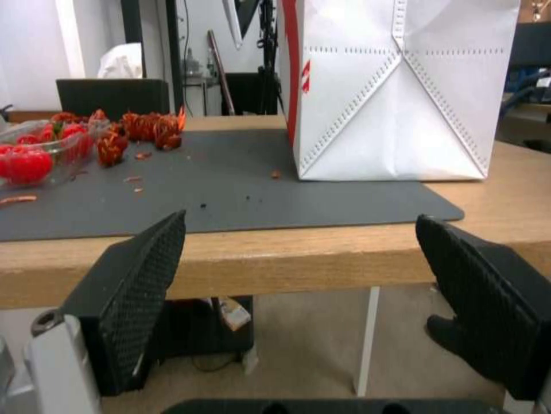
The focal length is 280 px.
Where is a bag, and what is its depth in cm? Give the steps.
Position in the image: (401, 87)
Endpoints: (298, 90), (503, 90)
Size in pixels = 503 - 298 = 205 px
Physical size ~ 20.0 cm
Depth = focal length * physical size / size in pixels = 280 * 20.0 / 205 = 27.3 cm
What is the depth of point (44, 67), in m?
0.69
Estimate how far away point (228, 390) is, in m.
1.02
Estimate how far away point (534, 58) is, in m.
1.06
